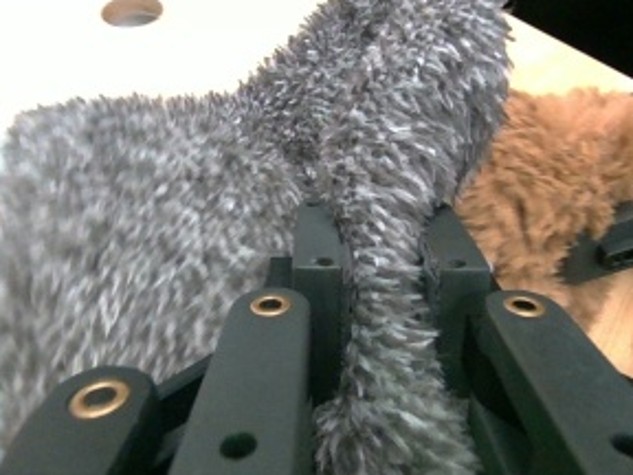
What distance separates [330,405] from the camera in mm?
85

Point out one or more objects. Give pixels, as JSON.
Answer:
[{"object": "grey fuzzy garment", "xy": [205, 210]}]

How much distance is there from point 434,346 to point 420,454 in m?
0.019

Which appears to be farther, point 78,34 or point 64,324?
point 78,34

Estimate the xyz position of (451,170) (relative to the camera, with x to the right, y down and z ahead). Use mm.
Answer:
(30, -15, 105)

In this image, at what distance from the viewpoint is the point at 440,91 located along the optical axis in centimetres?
10.3

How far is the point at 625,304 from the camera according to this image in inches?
9.73

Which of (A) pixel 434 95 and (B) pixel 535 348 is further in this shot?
(A) pixel 434 95

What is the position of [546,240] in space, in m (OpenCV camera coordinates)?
(0.070, 0.001, 0.142)

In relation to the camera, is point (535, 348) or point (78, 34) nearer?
point (535, 348)

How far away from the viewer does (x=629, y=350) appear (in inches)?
9.10

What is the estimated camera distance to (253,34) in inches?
14.59

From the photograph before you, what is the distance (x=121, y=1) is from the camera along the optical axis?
1.279 ft

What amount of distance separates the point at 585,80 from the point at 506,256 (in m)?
0.305

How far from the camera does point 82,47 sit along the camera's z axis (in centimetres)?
34.8

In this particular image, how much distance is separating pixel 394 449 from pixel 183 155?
0.096m

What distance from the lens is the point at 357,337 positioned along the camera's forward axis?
8.8 centimetres

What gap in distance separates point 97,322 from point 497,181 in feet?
0.363
